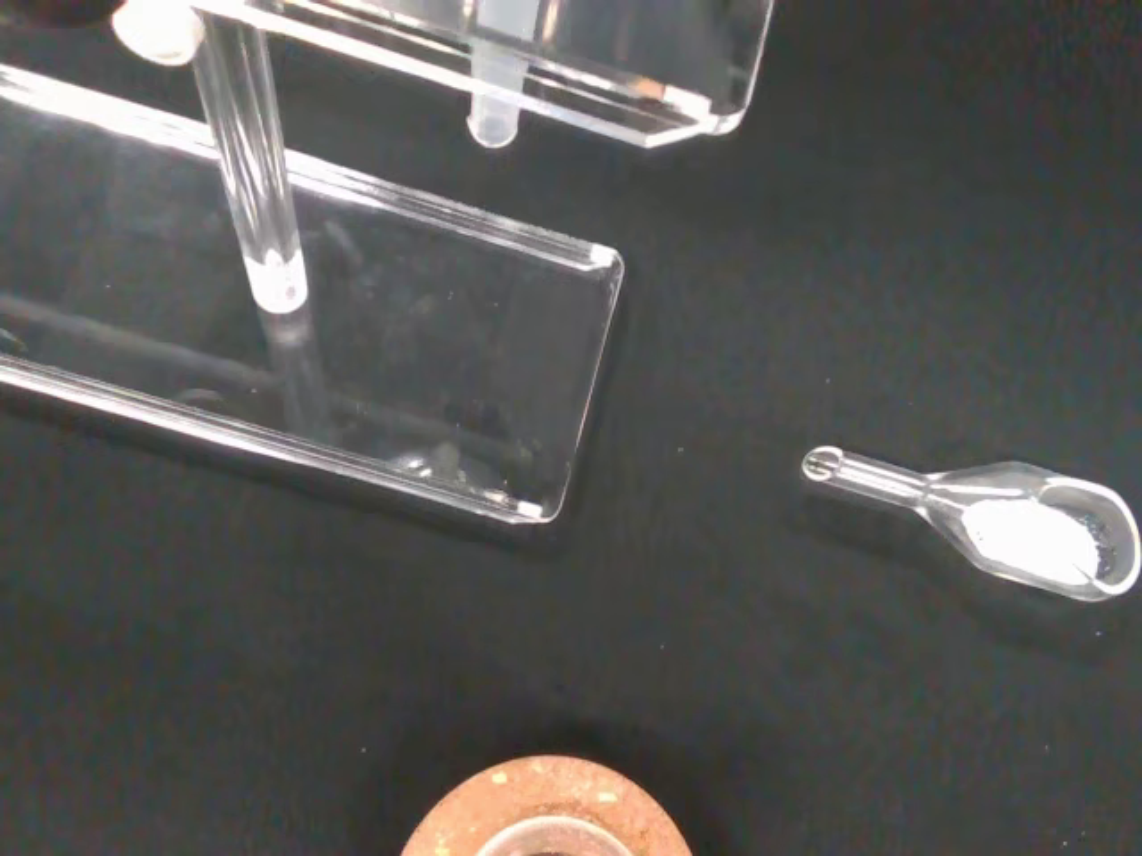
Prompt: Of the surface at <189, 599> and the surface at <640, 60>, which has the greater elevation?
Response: the surface at <640, 60>

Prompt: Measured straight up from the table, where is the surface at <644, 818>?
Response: 0.028 m

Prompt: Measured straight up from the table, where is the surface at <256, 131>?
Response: 0.090 m

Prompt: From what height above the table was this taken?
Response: 0.310 m

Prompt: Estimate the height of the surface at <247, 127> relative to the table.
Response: 0.093 m

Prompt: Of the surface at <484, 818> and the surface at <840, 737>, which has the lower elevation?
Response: the surface at <840, 737>

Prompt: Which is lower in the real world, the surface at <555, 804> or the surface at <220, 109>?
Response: the surface at <555, 804>

